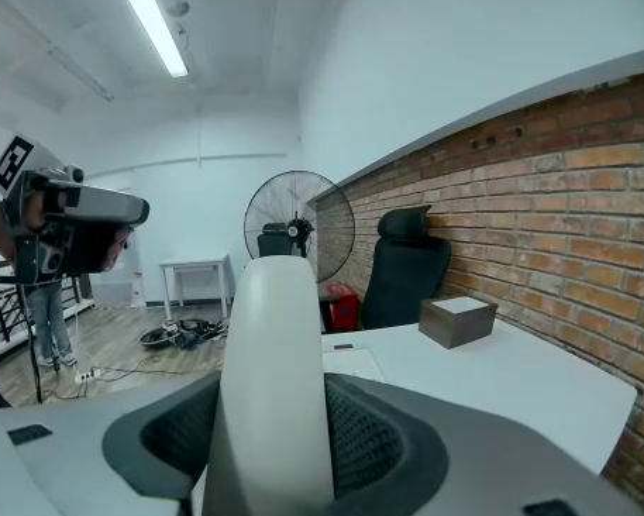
Estimate the distance from the camera to the spot at (126, 343). Answer in m. Just the number.
1.57
What depth does the camera see the spot at (123, 374) at? Answer in m. Just the number.
1.13
Find how much deeper the spot at (135, 260) is than the spot at (336, 152) in this image. Answer in m. Just the number.
0.73
Can you see whether the spot at (189, 121) or the spot at (384, 244) is farther from the camera?
spot at (189, 121)
Could you work out the distance between the spot at (123, 374) and the spot at (126, 343)? Answer in m. Just the number.
0.63
i need the depth for the spot at (410, 140)
Answer in m. Just the number.
0.92
Judging from the image, how far is the spot at (336, 152) from the spot at (410, 140)? Answer in m. Just the number.
0.97
